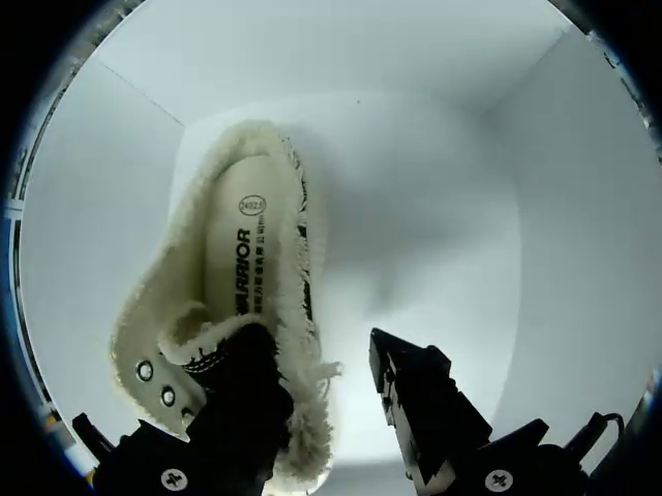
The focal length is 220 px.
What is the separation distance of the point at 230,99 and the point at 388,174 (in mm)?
140

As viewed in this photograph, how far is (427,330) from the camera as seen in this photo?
135 millimetres

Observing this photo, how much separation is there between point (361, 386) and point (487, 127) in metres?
0.24

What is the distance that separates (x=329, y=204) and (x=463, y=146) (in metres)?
0.12

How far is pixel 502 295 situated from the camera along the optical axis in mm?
133

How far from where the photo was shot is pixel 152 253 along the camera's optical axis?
0.12m

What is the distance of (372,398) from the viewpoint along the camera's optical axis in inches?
5.35

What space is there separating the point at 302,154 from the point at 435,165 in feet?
0.31

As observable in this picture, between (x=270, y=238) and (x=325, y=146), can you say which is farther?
(x=325, y=146)

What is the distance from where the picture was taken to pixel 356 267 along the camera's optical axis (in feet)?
0.45

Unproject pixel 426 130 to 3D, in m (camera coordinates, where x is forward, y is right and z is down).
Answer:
(0.136, 0.067, -0.093)

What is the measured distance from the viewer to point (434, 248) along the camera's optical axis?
136 mm

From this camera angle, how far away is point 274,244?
0.353ft

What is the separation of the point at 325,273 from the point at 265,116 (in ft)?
0.43

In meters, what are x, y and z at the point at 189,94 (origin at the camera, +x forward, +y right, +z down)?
(0.105, -0.114, -0.124)

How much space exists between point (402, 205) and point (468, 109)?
0.388 ft

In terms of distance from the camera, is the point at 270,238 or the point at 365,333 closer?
the point at 270,238

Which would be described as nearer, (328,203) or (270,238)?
(270,238)

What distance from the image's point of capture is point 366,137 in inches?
5.42

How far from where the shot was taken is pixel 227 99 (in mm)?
126

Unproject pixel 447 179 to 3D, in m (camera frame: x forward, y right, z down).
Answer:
(0.135, 0.078, -0.053)
